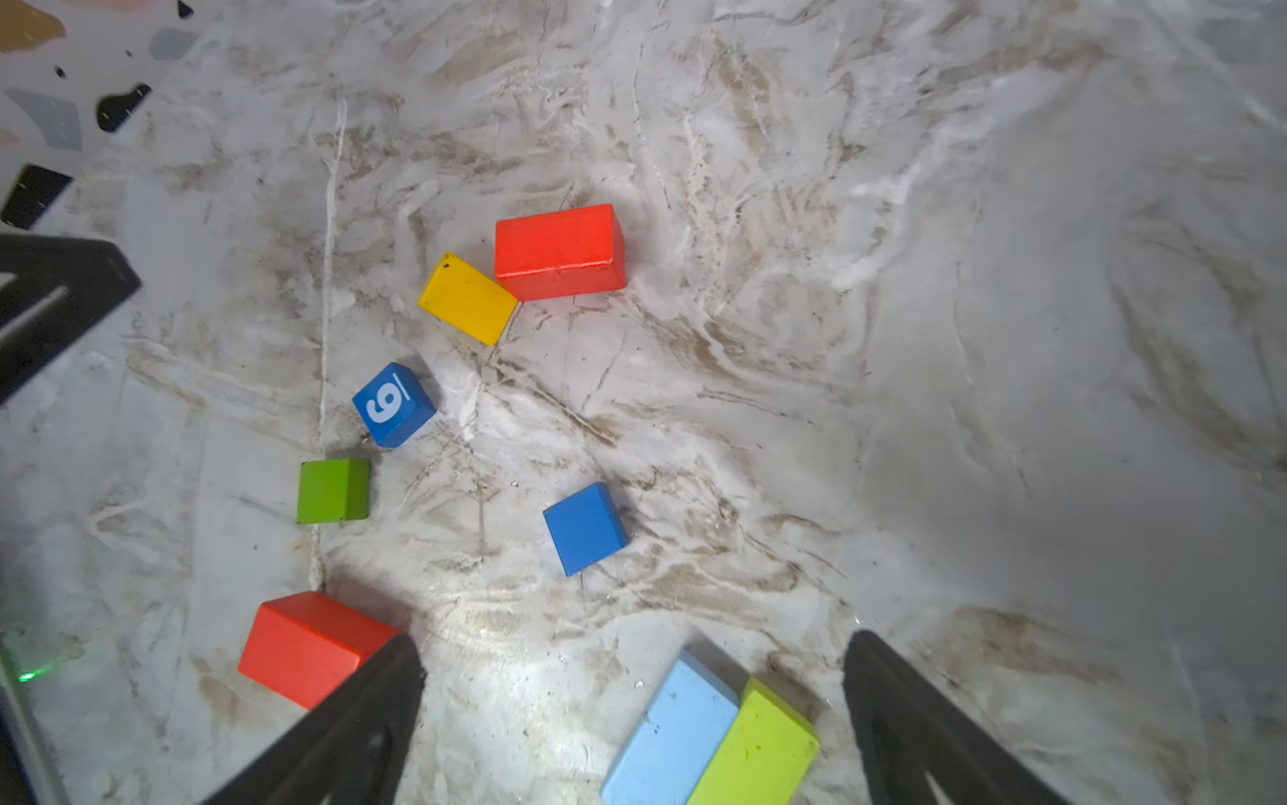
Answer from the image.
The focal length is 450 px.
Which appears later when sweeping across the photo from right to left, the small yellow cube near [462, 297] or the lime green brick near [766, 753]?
The small yellow cube
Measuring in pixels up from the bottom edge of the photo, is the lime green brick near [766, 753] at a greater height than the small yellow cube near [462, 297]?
No
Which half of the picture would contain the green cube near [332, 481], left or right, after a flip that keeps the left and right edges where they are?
Left
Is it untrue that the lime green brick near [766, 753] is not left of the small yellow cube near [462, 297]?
No
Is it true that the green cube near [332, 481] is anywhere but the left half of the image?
No
